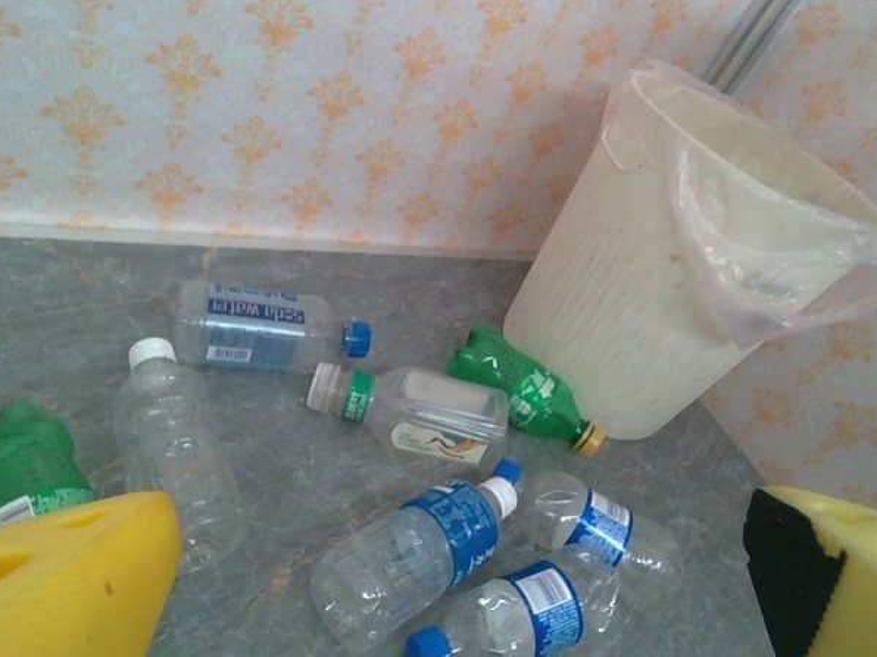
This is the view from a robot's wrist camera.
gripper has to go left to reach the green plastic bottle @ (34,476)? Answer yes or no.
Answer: Yes.
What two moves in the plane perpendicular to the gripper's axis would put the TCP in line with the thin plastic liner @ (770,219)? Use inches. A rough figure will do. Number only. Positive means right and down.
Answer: [9, 2]
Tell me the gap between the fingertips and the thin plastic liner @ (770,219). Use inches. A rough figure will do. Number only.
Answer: 16
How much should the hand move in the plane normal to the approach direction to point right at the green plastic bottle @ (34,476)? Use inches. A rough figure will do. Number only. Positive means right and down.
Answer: [-9, 6]
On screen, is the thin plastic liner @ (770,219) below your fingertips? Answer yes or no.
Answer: No.
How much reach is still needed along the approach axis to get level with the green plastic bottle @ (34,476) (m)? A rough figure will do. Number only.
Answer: 0.16
